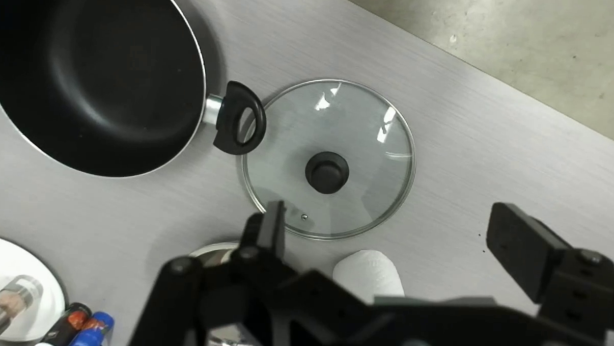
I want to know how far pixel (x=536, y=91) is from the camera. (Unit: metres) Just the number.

1.313

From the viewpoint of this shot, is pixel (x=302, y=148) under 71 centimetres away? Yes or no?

yes

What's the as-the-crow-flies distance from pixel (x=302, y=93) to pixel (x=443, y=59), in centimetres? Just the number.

18.9

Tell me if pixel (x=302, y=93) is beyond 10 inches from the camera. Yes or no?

yes

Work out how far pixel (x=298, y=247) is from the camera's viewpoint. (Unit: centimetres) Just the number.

60.3

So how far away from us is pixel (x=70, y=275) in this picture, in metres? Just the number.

0.660

